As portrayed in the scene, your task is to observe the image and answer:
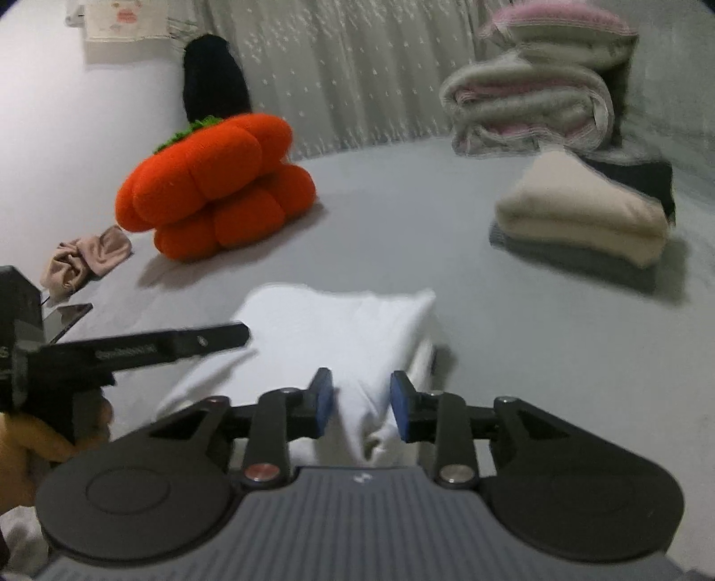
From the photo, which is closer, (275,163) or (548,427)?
(548,427)

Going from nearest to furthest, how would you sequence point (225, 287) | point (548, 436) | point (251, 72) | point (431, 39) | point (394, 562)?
point (394, 562) < point (548, 436) < point (225, 287) < point (431, 39) < point (251, 72)

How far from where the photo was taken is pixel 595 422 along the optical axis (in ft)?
0.500

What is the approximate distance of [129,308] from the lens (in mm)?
459

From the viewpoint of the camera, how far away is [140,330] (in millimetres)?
380

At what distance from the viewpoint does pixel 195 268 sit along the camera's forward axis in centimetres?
53.0

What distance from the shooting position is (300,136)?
2.251 meters

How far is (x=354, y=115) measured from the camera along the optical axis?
207.9 cm

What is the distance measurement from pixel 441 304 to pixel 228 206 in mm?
401

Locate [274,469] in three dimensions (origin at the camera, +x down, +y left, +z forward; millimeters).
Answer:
(35, 18, 60)

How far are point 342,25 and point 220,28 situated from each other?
3.337 feet

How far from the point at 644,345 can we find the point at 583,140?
736 millimetres

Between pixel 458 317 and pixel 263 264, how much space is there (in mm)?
300

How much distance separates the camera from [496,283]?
30.0 centimetres

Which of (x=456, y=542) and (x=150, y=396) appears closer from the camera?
(x=456, y=542)

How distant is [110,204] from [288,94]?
1455mm

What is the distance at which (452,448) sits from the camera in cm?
6.6

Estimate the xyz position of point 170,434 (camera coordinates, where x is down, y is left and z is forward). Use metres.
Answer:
(0.035, 0.048, 0.070)

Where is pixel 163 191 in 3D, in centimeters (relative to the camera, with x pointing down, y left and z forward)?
(-15.9, 29.9, 42.5)

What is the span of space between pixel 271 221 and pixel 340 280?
0.244 m

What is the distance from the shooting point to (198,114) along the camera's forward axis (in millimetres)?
1988

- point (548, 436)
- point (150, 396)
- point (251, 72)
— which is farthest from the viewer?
point (251, 72)

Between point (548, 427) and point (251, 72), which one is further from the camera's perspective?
point (251, 72)
